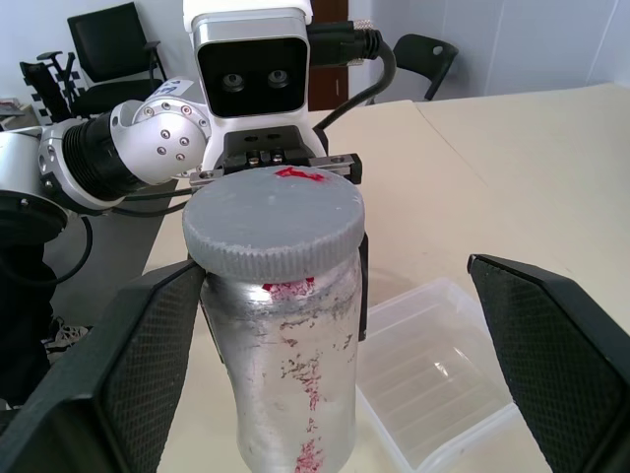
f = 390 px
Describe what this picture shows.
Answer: A white robot arm with a camera is behind a clear jar with a grey screw cap and red marks, with a clear plastic container on a pale table and black chairs in the background.
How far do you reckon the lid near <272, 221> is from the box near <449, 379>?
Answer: Roughly 23.8 cm.
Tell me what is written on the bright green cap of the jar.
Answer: The jar's cap is grey, not green, and it has a red mark on it rather than any readable writing.
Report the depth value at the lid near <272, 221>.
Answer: Roughly 9.5 cm.
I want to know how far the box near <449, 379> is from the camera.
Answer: Roughly 27.8 cm.
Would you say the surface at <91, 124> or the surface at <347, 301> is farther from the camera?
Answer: The surface at <91, 124>.
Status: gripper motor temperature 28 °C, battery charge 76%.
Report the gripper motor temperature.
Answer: 28 °C
